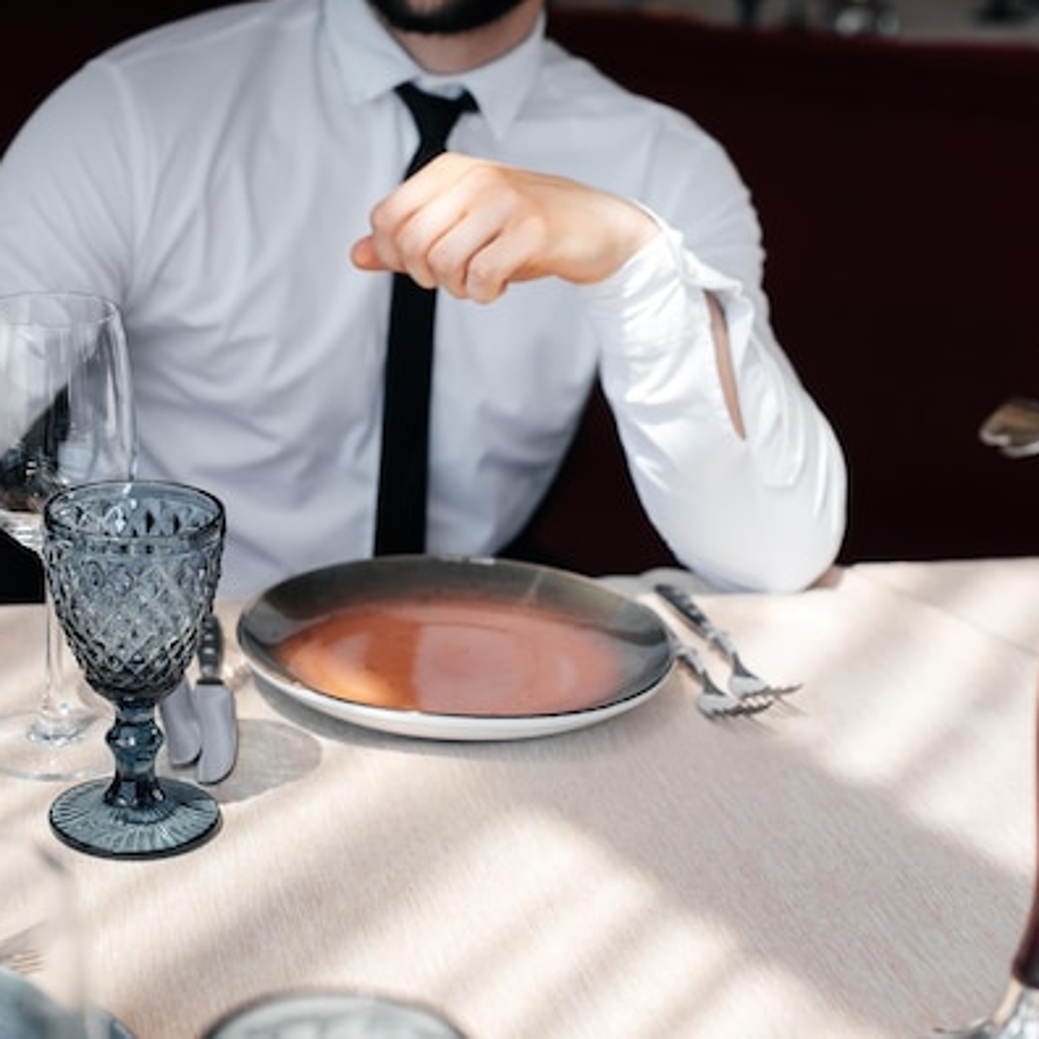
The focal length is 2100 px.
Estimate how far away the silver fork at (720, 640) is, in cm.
124.2
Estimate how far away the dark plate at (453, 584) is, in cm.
120.0
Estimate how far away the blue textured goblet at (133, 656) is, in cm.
97.3
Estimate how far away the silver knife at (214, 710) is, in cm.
107.3
